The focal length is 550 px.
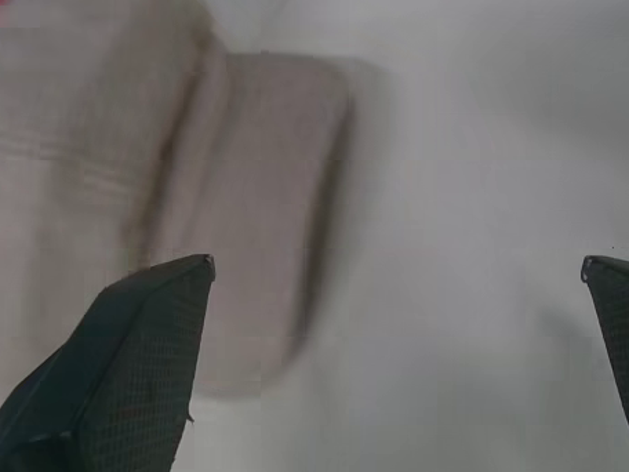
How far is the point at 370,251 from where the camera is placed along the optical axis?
212 millimetres

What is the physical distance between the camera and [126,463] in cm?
6.7

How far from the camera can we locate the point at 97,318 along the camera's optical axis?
0.072 meters

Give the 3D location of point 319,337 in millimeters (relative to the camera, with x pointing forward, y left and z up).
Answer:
(222, -2, -41)

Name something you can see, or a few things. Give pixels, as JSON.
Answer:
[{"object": "cap", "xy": [88, 170]}]

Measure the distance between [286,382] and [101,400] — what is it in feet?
0.569

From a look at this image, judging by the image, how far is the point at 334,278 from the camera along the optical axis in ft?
0.726

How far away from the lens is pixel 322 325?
0.222 m

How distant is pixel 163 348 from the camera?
79mm

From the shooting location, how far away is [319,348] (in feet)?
0.724

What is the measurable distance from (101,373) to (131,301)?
0.013 meters

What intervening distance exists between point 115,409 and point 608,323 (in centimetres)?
8.0

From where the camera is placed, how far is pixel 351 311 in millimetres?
214

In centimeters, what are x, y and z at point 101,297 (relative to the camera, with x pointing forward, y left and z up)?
(7.8, 3.0, -0.9)
